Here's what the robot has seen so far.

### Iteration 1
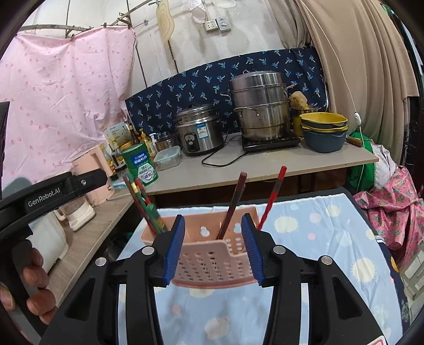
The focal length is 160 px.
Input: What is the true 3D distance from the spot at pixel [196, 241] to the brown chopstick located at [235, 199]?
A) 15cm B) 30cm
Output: A) 15cm
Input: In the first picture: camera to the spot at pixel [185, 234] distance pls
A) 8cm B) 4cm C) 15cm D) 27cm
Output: D) 27cm

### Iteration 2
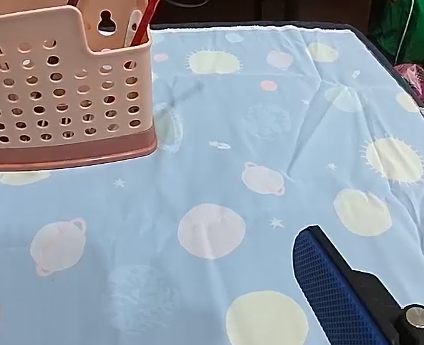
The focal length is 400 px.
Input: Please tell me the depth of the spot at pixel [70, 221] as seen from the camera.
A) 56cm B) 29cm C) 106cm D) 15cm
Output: B) 29cm
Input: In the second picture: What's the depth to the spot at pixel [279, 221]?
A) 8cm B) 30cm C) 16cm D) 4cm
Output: B) 30cm
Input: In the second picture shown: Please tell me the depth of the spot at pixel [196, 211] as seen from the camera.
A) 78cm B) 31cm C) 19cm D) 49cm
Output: B) 31cm
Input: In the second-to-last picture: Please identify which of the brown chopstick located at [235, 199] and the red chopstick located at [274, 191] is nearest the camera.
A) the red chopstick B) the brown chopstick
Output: B) the brown chopstick
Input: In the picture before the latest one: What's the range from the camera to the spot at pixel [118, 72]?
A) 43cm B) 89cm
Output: B) 89cm
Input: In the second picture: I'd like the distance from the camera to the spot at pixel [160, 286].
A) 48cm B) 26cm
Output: B) 26cm
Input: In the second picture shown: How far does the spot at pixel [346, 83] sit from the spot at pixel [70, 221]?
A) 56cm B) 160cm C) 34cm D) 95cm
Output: C) 34cm
